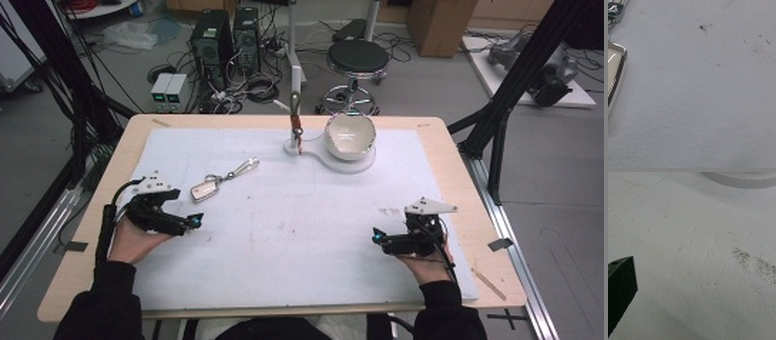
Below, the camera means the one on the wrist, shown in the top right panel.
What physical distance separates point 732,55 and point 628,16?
99mm

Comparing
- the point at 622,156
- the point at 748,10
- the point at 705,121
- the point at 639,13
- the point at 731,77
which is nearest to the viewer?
the point at 622,156

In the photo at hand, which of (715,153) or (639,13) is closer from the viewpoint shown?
(715,153)

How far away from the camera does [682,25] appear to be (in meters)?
0.226

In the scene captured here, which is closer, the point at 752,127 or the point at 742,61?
the point at 752,127

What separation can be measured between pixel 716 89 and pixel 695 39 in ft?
0.174

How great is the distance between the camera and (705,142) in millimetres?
165

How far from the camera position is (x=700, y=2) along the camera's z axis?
248 millimetres

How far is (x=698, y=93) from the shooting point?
0.186 m

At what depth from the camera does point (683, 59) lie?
0.665ft

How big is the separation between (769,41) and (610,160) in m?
0.168

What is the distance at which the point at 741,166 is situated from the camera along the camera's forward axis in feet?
0.527

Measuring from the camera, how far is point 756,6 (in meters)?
0.258

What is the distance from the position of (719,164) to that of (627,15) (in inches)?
6.02

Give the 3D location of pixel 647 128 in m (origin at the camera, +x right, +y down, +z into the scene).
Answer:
(-0.031, 0.030, 0.164)

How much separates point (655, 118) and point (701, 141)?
35 millimetres

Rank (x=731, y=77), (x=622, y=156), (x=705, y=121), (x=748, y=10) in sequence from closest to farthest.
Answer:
(x=622, y=156) → (x=705, y=121) → (x=731, y=77) → (x=748, y=10)

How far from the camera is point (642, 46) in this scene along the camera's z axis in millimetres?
205

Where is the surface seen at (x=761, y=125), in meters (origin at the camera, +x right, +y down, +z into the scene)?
(0.048, 0.029, 0.180)

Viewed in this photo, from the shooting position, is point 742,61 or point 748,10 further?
point 748,10

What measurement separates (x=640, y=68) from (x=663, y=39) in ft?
0.123

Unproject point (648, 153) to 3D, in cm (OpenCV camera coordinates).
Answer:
(-2.8, 4.5, 15.4)

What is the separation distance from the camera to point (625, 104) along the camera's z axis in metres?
0.172
